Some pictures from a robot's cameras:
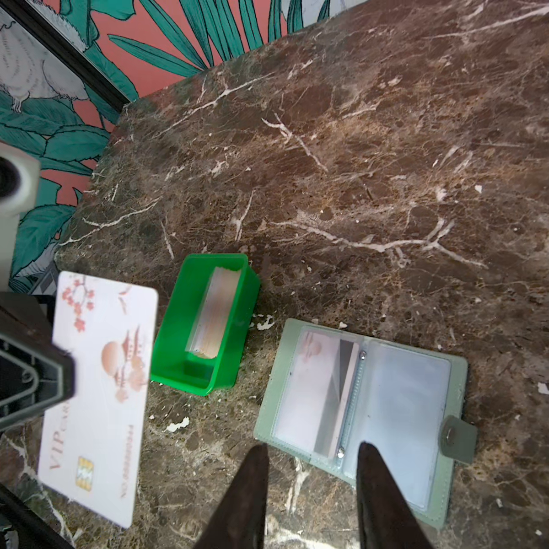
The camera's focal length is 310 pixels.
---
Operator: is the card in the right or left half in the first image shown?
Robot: left
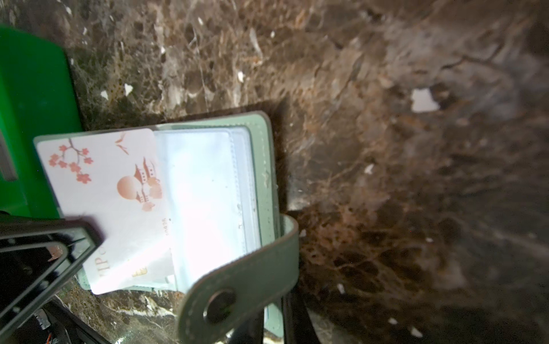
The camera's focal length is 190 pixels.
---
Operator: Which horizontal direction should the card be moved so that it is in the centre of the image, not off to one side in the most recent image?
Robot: right
